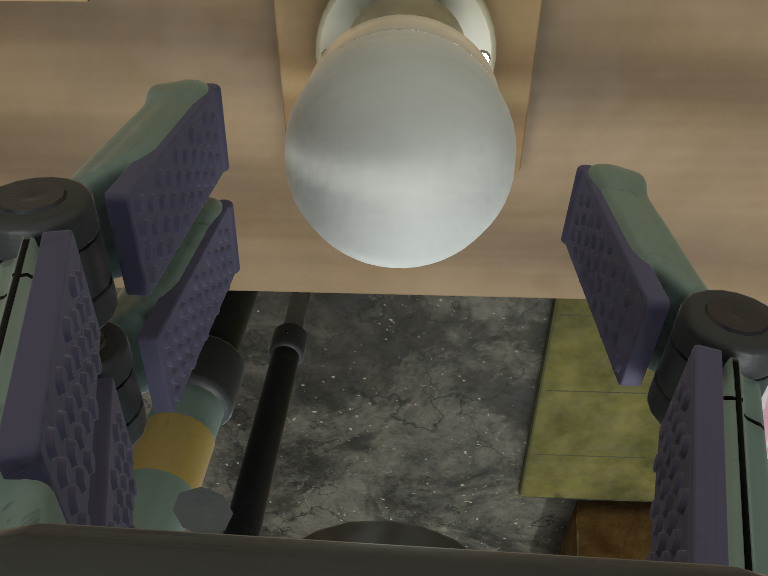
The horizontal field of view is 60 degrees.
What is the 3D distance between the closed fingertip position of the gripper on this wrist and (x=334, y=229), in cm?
2.5

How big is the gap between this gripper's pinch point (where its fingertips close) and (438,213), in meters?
0.016

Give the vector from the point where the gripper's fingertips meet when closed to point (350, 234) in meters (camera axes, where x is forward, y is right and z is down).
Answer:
(0.019, -0.010, 0.000)

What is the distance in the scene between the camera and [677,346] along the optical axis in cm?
9.8

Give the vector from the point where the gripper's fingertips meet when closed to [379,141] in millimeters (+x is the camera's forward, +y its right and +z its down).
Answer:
(5, -4, -18)

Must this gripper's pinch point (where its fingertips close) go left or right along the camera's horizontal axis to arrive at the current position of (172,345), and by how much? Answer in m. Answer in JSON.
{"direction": "left", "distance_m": 0.040}

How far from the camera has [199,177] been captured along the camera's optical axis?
12.2 cm

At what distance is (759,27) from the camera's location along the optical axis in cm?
22.7

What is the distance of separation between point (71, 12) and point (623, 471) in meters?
1.539

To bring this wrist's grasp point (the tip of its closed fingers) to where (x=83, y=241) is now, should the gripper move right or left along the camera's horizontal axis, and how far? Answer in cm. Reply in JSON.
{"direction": "left", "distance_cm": 4.4}

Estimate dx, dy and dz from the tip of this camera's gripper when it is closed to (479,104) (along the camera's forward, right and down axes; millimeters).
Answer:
(9, 18, -27)

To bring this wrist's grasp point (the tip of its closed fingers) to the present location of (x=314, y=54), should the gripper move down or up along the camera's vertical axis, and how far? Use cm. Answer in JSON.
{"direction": "up", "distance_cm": 7.0}

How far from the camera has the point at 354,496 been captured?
1.665 metres

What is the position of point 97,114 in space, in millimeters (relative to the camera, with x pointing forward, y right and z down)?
(256, -111, -67)

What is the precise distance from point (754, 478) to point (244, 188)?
22.8cm

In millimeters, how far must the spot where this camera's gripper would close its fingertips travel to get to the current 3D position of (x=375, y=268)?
160

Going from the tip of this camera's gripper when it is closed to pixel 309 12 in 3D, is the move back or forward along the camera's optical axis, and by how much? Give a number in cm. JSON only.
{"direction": "forward", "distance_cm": 9.3}

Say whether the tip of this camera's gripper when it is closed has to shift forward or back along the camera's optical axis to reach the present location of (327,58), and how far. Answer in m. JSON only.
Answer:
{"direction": "forward", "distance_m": 0.027}

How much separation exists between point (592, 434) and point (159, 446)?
4.124ft

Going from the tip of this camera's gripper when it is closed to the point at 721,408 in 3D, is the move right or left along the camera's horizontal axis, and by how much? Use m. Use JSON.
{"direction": "right", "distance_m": 0.039}
